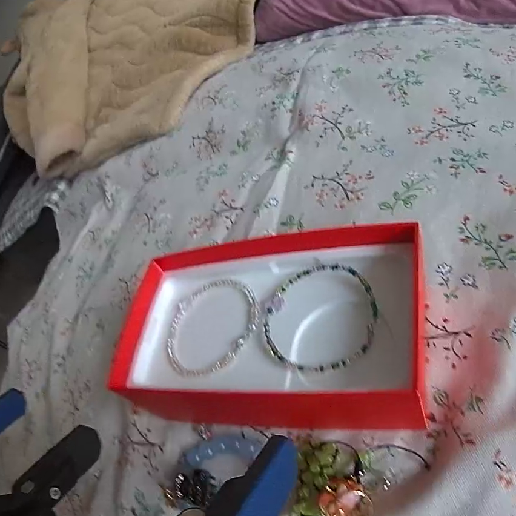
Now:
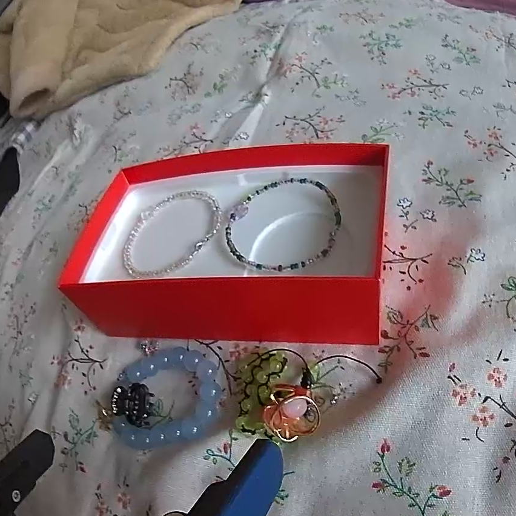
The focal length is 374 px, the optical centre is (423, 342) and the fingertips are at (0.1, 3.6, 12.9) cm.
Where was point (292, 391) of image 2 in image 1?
[346, 485]
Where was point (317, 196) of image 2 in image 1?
[351, 283]
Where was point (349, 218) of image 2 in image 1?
[386, 307]
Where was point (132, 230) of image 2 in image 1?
[172, 321]
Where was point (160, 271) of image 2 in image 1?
[205, 369]
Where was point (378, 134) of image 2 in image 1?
[410, 190]
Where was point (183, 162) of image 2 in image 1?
[214, 249]
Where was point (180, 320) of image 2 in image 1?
[232, 414]
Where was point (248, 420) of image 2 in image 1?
[306, 506]
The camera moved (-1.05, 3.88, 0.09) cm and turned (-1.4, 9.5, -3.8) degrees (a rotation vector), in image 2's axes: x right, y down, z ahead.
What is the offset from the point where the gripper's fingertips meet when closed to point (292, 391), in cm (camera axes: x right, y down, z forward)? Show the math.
In image 1: (346, 485)
Lens distortion: too large to triangulate
Estimated depth ≈ 16.8 cm
Right of the camera ≈ -6.2 cm
Down from the camera ≈ 2.3 cm
Offset = (right, down, depth) − fingertips = (-6.2, 2.3, 16.8) − (0.1, 3.6, 12.9) = (-6.3, -1.3, 3.9) cm
Would closing now pinch that exact spot? no
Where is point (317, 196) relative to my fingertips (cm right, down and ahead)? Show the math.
In image 1: (351, 283)
Lens distortion: too large to triangulate
Estimated depth ≈ 18.4 cm
Right of the camera ≈ -5.7 cm
Down from the camera ≈ -7.9 cm
Offset = (right, down, depth) − fingertips = (-5.7, -7.9, 18.4) − (0.1, 3.6, 12.9) = (-5.8, -11.5, 5.5) cm
Would closing now pinch that exact spot? no
